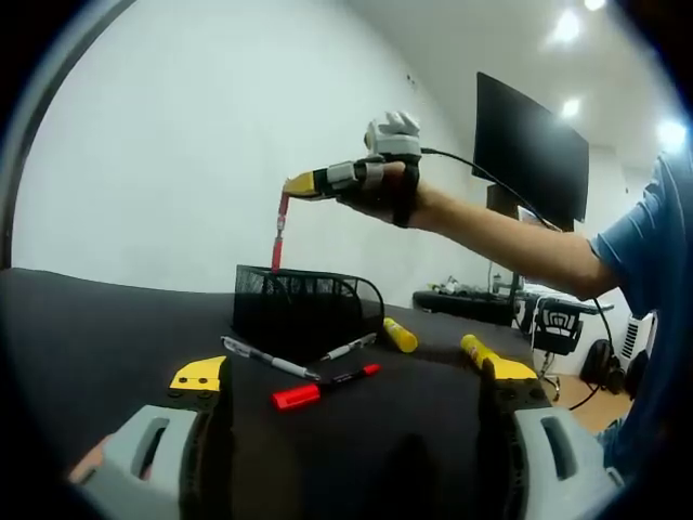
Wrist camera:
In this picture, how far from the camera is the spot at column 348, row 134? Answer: 88.6 centimetres.
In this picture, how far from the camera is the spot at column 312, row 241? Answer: 79.7 centimetres.
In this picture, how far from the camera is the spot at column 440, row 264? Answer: 168.9 centimetres.
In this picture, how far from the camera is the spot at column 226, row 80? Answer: 46.3 centimetres.
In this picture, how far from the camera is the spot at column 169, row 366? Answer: 15.1 centimetres.
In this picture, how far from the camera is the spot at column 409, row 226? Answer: 30.3 centimetres.
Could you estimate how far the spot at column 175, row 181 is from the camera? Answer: 42.9 centimetres.
